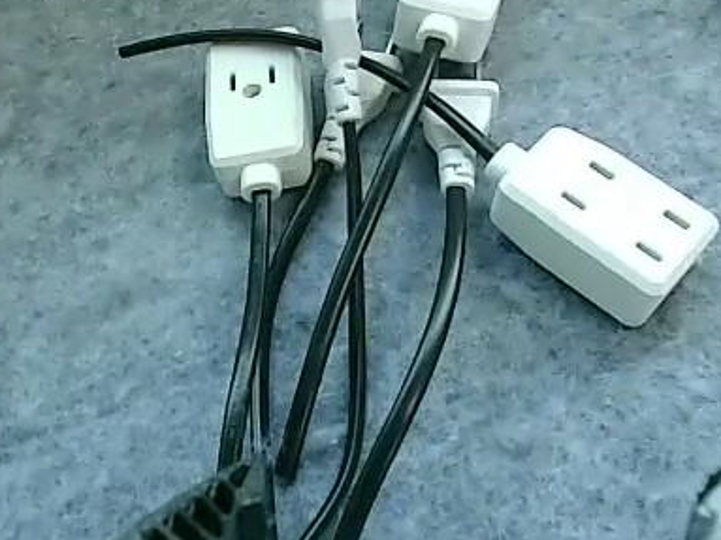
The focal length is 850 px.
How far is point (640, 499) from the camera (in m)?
0.20
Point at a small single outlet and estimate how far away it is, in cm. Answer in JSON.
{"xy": [258, 98], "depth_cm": 24.7}
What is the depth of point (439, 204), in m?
0.24
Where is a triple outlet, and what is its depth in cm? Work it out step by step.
Location: (605, 219)
Opposite edges: (501, 151), (681, 279)
Size in pixels = √((681 − 501)² + (279 − 151)²) = 221 px
Physical size ≈ 5.5 cm
Depth = focal length × physical size / size in pixels = 850 × 5.5 / 221 = 21.2 cm
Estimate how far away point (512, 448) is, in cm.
20.5
